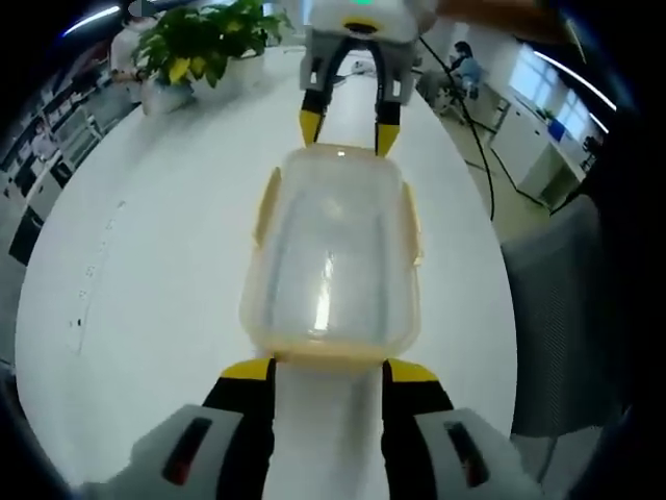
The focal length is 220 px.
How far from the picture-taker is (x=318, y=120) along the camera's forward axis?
0.172 metres

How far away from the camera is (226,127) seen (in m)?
0.334

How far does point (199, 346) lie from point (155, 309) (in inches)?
2.77

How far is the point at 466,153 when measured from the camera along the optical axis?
2.005 metres

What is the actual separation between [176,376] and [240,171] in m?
0.264

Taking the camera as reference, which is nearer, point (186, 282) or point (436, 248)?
point (186, 282)

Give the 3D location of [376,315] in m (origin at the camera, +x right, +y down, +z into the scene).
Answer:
(0.038, 0.046, 0.174)

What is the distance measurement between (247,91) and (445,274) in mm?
568

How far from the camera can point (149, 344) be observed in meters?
0.158

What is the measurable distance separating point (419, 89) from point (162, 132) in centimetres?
331.0

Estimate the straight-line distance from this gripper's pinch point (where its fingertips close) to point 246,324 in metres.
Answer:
0.084

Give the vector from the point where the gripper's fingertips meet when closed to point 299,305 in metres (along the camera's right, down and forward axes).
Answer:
(-0.022, -0.013, 0.049)

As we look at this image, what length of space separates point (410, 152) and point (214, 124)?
383 millimetres

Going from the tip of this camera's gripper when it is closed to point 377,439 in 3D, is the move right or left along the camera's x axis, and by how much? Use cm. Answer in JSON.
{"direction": "right", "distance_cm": 4.4}

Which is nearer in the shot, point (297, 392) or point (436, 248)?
point (297, 392)

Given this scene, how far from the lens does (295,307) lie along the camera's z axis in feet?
0.566

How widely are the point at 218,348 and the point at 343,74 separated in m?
0.789

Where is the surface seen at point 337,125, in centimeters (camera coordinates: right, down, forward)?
(1.5, -23.8, 34.3)

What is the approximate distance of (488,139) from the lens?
7.923 feet

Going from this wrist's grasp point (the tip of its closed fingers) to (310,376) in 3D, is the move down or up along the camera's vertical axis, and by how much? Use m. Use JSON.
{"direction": "down", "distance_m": 0.047}

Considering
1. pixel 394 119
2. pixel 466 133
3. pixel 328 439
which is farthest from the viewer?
pixel 466 133

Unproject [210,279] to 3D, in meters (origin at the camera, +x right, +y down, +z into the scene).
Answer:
(-0.119, 0.021, 0.198)

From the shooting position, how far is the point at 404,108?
42.2 centimetres

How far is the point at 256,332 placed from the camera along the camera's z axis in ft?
0.543

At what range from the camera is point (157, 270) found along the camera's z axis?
0.196m

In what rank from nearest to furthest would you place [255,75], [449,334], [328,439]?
1. [328,439]
2. [449,334]
3. [255,75]

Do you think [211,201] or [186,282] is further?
[211,201]
